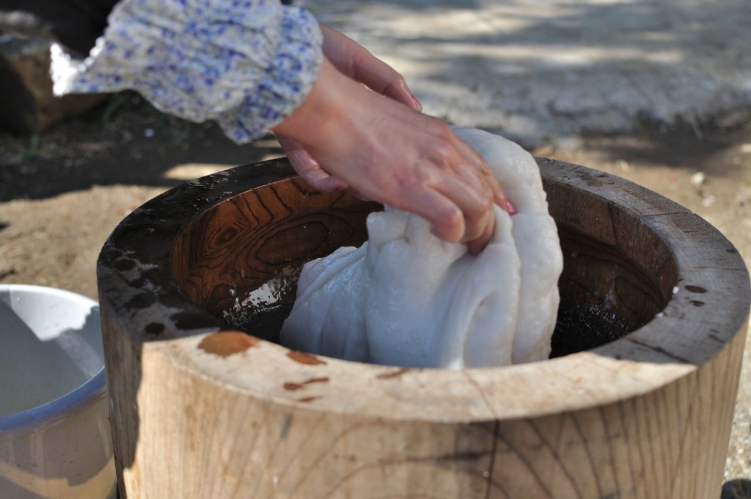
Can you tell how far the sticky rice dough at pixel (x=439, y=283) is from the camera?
88.1 cm.

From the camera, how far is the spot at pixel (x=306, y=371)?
73.3 cm.

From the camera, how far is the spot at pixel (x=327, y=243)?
111.0 cm.

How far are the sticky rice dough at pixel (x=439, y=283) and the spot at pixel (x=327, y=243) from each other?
25.1 cm.

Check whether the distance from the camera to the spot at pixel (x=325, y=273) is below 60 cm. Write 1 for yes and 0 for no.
0

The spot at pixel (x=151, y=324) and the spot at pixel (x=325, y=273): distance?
23.3 cm.

